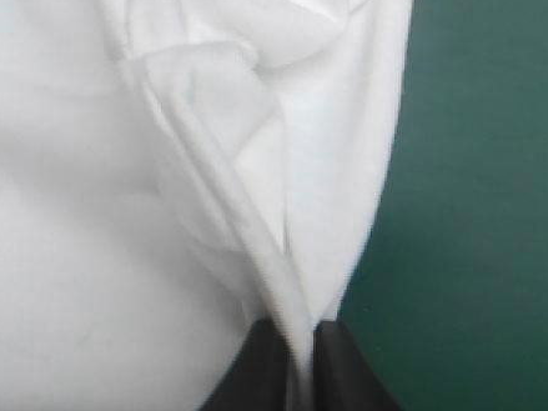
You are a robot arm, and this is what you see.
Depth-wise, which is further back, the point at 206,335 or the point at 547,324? the point at 547,324
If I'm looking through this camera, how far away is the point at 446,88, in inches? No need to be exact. I'd estimate 7in.
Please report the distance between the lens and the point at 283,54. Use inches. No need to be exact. 7in from the camera.
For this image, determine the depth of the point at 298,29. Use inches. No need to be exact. About 7in from the camera.
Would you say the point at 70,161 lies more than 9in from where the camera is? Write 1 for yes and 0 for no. 0
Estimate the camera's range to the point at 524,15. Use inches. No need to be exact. It's roughly 7in from the lens.
